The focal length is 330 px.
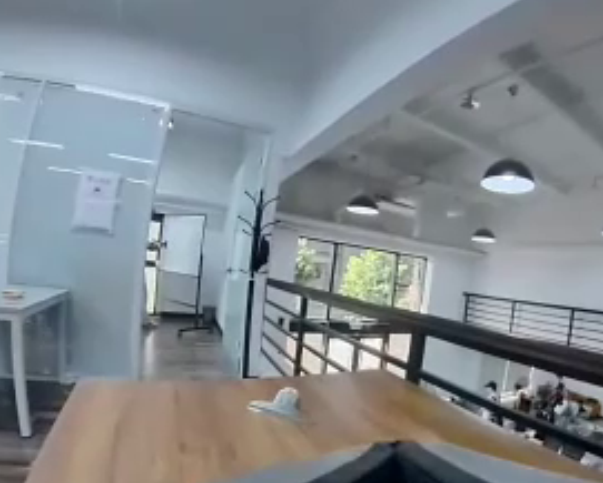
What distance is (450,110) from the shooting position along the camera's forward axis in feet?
13.680

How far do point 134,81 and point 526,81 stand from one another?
397.1 centimetres

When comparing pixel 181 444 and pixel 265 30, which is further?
pixel 265 30

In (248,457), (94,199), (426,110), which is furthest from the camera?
(426,110)

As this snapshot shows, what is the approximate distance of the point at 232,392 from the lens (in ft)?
3.027

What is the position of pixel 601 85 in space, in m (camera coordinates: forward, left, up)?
(2.755, -3.288, 1.965)

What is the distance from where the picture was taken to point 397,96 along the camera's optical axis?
5.998ft

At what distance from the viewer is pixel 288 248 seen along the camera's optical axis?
659.6 centimetres

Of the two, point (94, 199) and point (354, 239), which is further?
point (354, 239)

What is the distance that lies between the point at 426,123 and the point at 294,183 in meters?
2.694

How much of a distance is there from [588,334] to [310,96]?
6.355 meters

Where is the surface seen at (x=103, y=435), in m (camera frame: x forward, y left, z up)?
(0.619, 0.428, -0.376)

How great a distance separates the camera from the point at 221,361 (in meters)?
3.993

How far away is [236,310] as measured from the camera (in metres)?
3.791

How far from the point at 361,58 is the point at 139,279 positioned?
248.1 cm

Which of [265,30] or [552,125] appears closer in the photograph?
[265,30]

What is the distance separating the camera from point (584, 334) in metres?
4.793

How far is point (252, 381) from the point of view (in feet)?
3.351

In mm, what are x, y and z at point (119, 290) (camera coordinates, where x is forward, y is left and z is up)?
(2878, 1578, -386)

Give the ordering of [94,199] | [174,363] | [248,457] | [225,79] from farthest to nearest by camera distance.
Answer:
[174,363] > [225,79] > [94,199] > [248,457]

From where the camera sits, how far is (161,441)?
0.628 metres

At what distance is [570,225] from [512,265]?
164.6cm

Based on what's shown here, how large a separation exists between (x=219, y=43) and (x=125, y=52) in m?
0.851
